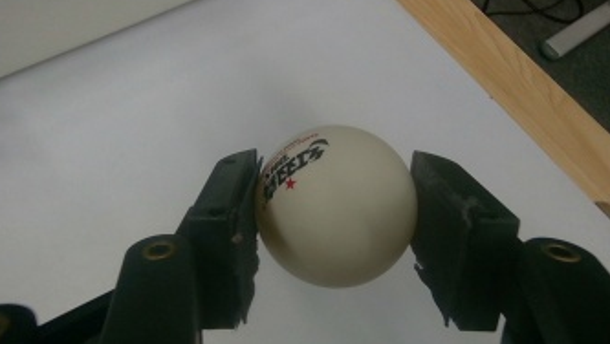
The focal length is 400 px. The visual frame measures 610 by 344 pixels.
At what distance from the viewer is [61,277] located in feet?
0.81

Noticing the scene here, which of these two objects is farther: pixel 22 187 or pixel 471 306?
pixel 22 187

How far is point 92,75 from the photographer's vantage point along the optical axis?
29.9 centimetres

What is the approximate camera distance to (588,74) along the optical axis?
4.159ft

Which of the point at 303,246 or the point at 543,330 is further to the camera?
the point at 303,246

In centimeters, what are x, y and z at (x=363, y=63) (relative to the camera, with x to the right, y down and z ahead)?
(5.2, -9.7, 35.2)

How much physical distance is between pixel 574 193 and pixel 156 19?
0.38m

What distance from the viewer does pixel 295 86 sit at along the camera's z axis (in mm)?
330

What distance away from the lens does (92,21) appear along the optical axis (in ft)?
0.93

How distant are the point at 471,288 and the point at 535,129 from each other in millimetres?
364

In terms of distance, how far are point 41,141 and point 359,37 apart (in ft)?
0.89

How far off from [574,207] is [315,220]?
13.22 inches

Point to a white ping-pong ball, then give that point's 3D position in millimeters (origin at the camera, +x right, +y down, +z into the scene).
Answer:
[334, 207], at (6, 8, 86)

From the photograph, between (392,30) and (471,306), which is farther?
(392,30)

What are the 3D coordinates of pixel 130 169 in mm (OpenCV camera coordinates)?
(-124, -2, 280)

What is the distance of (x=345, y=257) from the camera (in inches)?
3.41

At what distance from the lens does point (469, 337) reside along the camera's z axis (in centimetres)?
28.2

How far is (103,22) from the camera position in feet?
0.96
